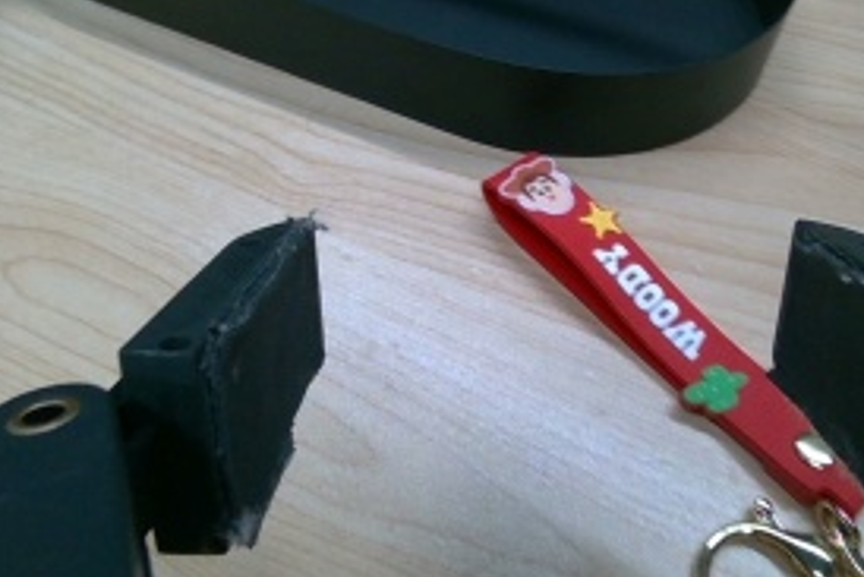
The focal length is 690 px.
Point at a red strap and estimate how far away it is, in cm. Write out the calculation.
Position in the image: (566, 231)
Edge pixels: (508, 169), (853, 514)
Apparent span = √((853 − 508)² + (514 − 169)²) = 488 px
Real span ≈ 10.5 cm
Depth = focal length × real span ÷ apparent span = 690 × 10.5 ÷ 488 = 14.8 cm
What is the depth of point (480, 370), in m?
0.154
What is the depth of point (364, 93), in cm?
20.6
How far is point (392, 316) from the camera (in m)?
0.161
